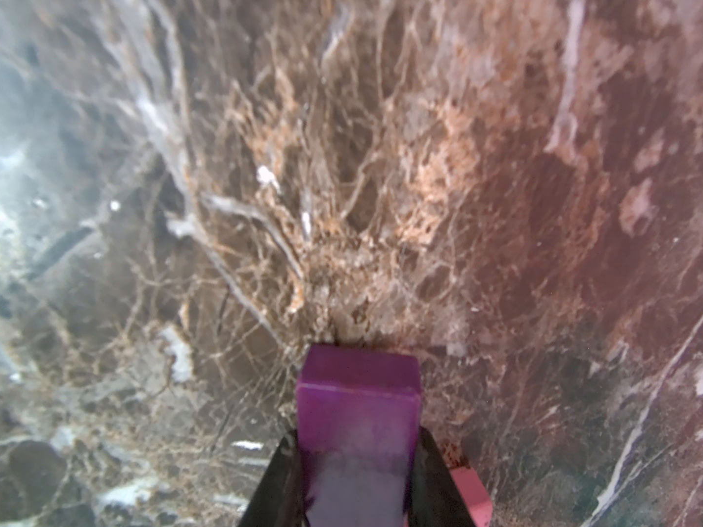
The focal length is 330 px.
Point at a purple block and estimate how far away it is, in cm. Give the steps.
Location: (356, 387)
Edges: (299, 442), (415, 442)
Span in pixels = 415 − 299 = 116 px
Actual span ≈ 2.8 cm
Depth = focal length × actual span ÷ span in pixels = 330 × 2.8 ÷ 116 = 8.0 cm
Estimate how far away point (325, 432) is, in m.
0.079
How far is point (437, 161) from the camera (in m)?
0.077
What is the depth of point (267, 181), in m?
0.070
